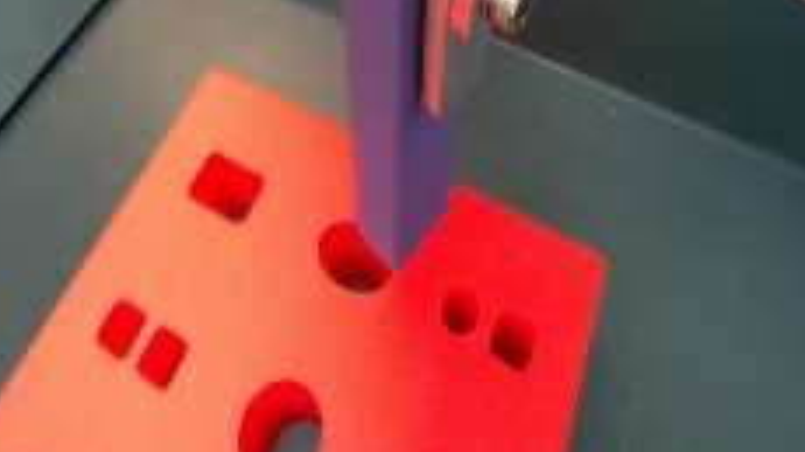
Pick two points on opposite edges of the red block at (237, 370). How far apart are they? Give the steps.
True size ≈ 23.8 cm
Opposite edges: (42, 329), (566, 441)
Size in the image = √((566 − 42)² + (441 − 329)²) = 536 px
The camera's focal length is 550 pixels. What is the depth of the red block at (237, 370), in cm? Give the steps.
Depth = focal length × true size / size in the image = 550 × 23.8 / 536 = 24.4 cm
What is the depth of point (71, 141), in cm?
36.5
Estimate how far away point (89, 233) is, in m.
0.333
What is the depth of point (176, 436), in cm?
23.1
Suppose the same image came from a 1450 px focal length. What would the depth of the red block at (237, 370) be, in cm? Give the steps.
Depth = focal length × true size / size in the image = 1450 × 23.8 / 536 = 64.4 cm
